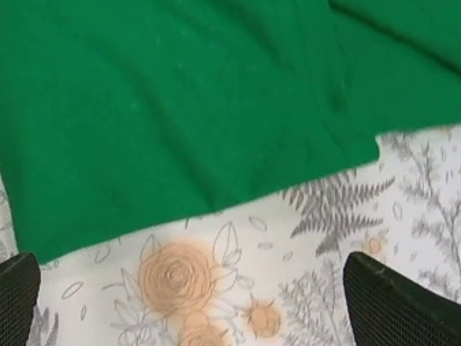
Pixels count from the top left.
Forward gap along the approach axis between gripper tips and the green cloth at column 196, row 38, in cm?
The green cloth at column 196, row 38 is 17.8 cm ahead.
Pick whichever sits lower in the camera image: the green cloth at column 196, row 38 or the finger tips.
In the camera image, the finger tips appear lower than the green cloth at column 196, row 38.
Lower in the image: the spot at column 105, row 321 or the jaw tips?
In the image, the spot at column 105, row 321 appears lower than the jaw tips.
